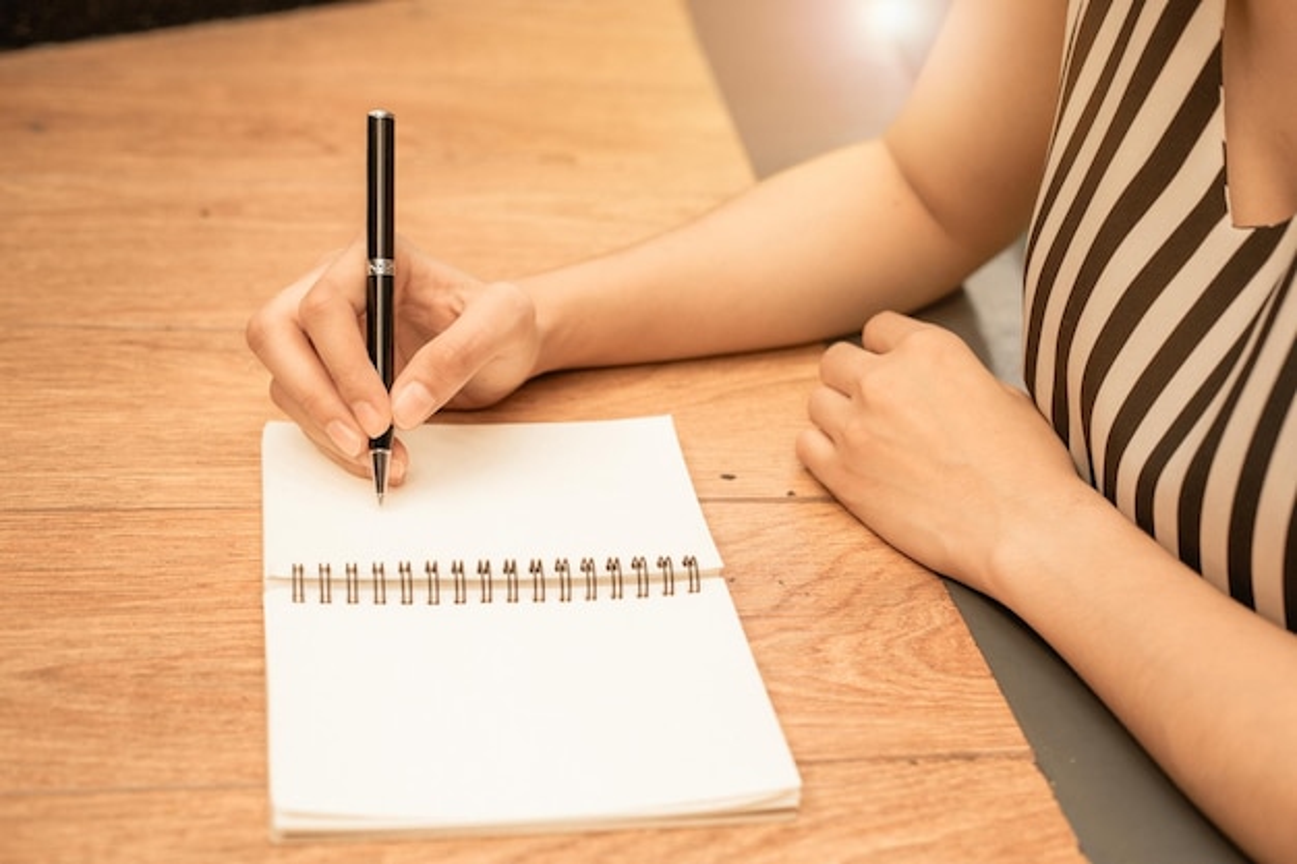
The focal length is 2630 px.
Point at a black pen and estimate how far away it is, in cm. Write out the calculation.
Location: (382, 276)
Endpoints: (382, 110), (382, 500)
Size in pixels = 500 - 110 = 390 px
Real size: about 13.3 cm
Distance from the camera = focal length * real size / size in pixels = 2630 * 13.3 / 390 = 89.7 cm
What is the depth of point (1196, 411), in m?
0.841
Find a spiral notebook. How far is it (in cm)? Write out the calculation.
Location: (508, 641)
Endpoints: (268, 595), (765, 690)
Size in pixels = sqrt((765 - 268)^2 + (690 - 595)^2) = 506 px
Real size: about 15.8 cm
Distance from the camera = focal length * real size / size in pixels = 2630 * 15.8 / 506 = 82.1 cm
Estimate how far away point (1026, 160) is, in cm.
102.2
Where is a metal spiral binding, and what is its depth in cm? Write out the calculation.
Location: (487, 581)
Endpoints: (293, 585), (699, 577)
Size in pixels = sqrt((699 - 293)^2 + (585 - 577)^2) = 406 px
Real size: about 13.0 cm
Distance from the camera = focal length * real size / size in pixels = 2630 * 13.0 / 406 = 84.2 cm
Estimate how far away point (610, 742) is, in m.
0.781
